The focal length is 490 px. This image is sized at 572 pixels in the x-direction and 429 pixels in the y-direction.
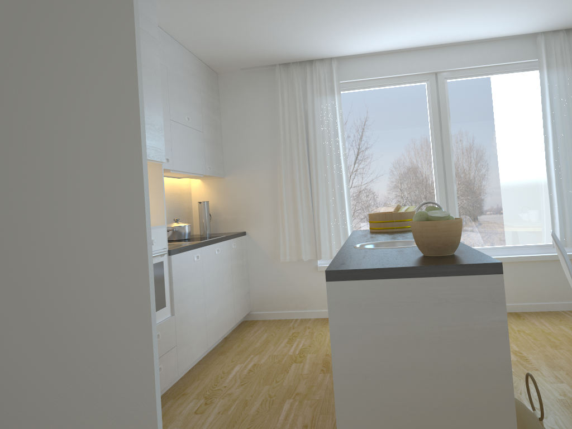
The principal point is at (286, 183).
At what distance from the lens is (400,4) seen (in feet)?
12.7

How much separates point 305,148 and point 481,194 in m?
1.85

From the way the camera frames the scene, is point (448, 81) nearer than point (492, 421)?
No

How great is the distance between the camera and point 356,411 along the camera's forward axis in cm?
174

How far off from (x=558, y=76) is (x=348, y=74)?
80.0 inches

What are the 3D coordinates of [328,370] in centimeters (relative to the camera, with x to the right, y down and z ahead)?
(31, 134, 354)

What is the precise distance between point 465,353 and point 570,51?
13.9 feet

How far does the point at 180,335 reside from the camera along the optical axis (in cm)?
342

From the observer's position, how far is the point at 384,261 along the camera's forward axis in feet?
6.31

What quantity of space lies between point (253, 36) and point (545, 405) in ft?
11.3

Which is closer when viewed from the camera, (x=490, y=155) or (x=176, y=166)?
(x=176, y=166)

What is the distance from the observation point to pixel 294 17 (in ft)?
13.0

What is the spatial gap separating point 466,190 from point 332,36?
2080 millimetres

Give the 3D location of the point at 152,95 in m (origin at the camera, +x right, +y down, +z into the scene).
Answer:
(-0.89, -0.58, 3.28)

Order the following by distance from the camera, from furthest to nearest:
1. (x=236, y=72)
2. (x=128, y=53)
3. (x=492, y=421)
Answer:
1. (x=236, y=72)
2. (x=492, y=421)
3. (x=128, y=53)

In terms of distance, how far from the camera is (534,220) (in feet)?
16.2

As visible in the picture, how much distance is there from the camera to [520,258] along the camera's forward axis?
15.8ft

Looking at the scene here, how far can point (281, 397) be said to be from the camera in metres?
3.09

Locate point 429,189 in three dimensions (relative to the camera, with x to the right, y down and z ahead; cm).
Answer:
(149, 7, 512)

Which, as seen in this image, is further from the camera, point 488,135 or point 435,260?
point 488,135

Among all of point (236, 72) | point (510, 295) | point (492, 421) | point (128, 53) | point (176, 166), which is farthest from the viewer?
point (236, 72)

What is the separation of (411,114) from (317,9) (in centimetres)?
181

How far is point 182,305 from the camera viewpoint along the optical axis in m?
3.50
